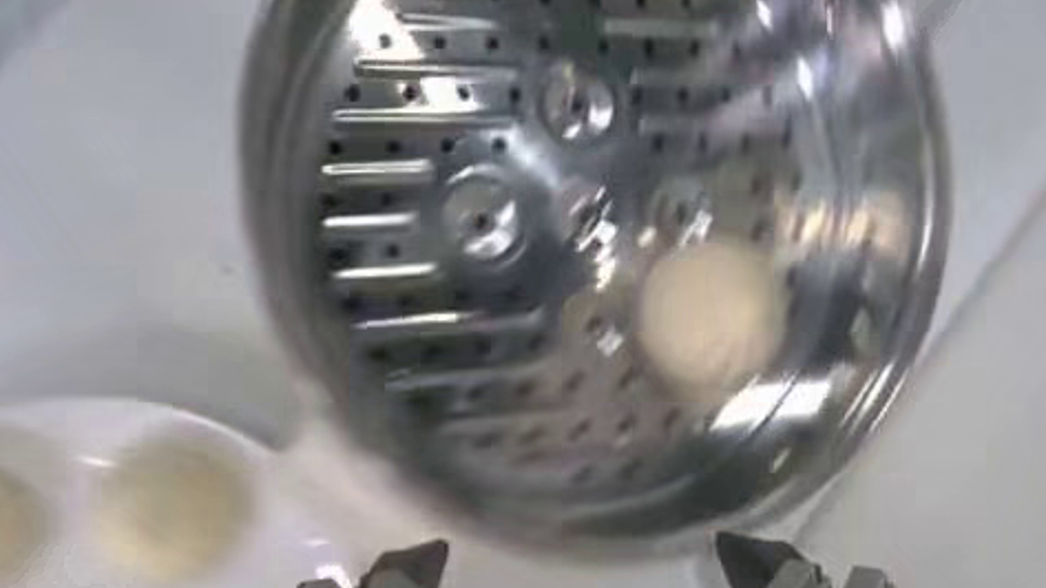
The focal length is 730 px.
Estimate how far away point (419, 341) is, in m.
0.333
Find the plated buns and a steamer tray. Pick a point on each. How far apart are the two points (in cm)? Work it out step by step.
Plated buns: pixel (171, 511), depth ≈ 43.6 cm
Steamer tray: pixel (584, 244), depth ≈ 35.0 cm
Gap across the image ≈ 28.5 cm
Depth gap = 43.6 - 35.0 = 8.6 cm
Total distance = √(gap across the image² + depth gap²) = √(28.5² + 8.6²) = 29.8 cm
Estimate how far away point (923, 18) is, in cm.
56.2
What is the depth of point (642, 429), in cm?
36.5
